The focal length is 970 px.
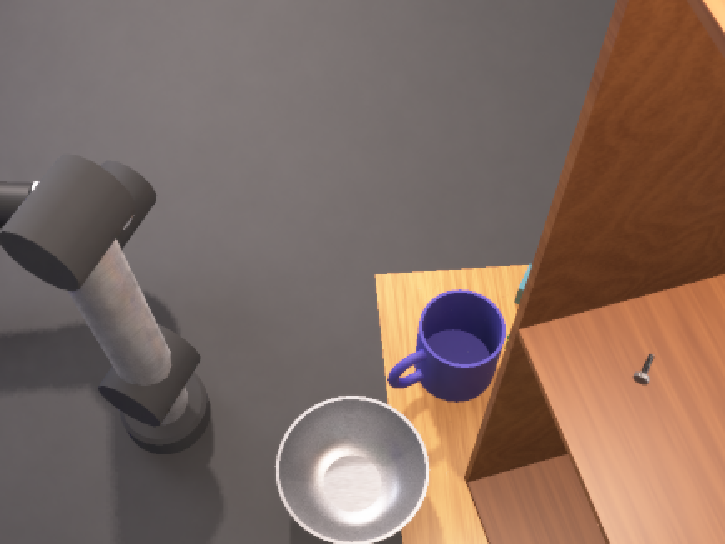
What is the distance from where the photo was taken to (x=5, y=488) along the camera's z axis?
886 mm

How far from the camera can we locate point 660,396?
0.589 metres

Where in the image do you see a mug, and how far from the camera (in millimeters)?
(458, 340), 958 millimeters

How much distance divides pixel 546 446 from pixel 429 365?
12.4 centimetres

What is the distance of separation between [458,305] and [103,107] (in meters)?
0.487

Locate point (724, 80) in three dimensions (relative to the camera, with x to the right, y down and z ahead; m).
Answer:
(0.160, -0.085, 0.434)

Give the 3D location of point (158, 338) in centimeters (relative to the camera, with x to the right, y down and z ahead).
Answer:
(-16.5, 5.4, 77.6)

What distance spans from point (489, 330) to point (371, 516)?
206mm

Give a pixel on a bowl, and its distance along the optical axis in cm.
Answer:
(351, 469), 89.2 cm

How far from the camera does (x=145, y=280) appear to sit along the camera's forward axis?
995mm

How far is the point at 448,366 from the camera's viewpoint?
86.4cm

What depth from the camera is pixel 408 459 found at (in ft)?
2.883

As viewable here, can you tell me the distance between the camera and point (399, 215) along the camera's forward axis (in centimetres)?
103.7

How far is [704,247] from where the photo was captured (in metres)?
0.584

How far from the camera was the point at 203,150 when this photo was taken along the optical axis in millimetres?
1078

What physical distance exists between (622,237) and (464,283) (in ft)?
1.498
